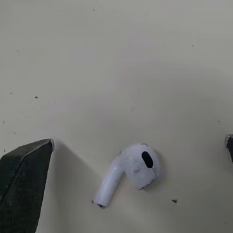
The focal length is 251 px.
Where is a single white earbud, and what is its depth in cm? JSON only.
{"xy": [130, 170], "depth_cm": 9.9}
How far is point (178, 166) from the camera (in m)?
0.10
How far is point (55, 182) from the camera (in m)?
0.11
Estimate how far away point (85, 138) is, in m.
0.11
